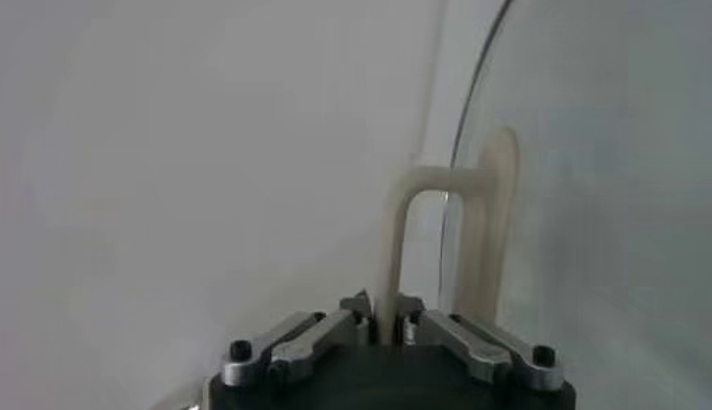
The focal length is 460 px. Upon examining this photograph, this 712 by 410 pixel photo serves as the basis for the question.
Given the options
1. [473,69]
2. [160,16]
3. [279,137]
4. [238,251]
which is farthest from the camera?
[238,251]

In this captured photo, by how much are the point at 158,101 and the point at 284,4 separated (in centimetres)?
15.2

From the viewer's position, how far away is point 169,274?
1.685 feet

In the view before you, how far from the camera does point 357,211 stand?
51.0 centimetres

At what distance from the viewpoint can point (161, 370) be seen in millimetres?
560

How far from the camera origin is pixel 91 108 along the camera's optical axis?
1.428 ft

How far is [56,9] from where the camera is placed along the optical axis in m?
0.40

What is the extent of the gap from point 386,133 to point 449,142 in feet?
0.31

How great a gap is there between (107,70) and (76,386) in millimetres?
379

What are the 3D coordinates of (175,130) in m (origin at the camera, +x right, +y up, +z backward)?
(-0.178, 0.073, -0.453)

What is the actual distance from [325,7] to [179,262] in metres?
0.31

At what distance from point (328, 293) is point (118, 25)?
1.146ft

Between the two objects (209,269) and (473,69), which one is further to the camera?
(209,269)

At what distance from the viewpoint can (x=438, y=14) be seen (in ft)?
1.44

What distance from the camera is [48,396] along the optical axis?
0.56m

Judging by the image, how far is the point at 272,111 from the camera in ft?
1.50

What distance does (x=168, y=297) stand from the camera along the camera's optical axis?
1.720 ft

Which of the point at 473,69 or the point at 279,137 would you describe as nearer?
the point at 473,69

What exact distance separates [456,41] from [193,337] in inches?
17.18

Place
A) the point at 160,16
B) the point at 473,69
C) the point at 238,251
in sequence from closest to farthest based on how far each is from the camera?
the point at 473,69 < the point at 160,16 < the point at 238,251

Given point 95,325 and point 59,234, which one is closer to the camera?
point 59,234

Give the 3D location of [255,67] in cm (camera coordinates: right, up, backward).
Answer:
(-9.7, 13.2, -43.8)

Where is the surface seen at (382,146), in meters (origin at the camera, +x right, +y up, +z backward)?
(0.028, 0.062, -0.483)
